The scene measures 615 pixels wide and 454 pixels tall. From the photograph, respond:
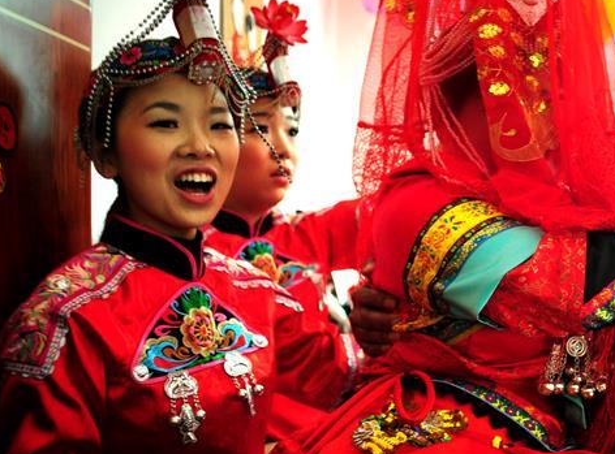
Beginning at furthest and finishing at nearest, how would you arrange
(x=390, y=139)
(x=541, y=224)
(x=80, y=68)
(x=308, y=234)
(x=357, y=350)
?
(x=308, y=234)
(x=357, y=350)
(x=80, y=68)
(x=390, y=139)
(x=541, y=224)

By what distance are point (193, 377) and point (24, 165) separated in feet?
1.39

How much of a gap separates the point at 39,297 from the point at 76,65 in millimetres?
514

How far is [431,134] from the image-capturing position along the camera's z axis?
3.81ft

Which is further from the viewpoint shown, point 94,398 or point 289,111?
point 289,111

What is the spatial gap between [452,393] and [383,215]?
271 mm

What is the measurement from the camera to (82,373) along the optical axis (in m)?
1.11

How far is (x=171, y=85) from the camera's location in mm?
1293

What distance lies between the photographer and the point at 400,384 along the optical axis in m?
1.12

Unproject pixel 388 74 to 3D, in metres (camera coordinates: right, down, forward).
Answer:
(0.13, -0.24, 1.24)

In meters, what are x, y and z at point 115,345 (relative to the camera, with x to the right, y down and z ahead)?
(-0.27, 0.17, 1.15)

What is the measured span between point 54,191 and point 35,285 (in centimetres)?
17

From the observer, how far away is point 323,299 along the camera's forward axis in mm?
2377

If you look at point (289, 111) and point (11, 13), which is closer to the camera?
point (11, 13)

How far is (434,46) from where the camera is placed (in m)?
1.16

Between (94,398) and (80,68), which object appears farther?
(80,68)

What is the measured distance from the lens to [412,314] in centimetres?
116

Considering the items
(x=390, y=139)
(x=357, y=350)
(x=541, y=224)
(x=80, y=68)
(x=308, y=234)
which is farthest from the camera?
(x=308, y=234)

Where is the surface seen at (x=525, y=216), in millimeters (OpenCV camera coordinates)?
(290, -14, 1036)

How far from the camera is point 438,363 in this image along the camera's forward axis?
1111 millimetres

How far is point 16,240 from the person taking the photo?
126 centimetres

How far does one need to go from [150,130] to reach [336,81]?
4665 mm

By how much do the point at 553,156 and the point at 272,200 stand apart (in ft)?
3.84
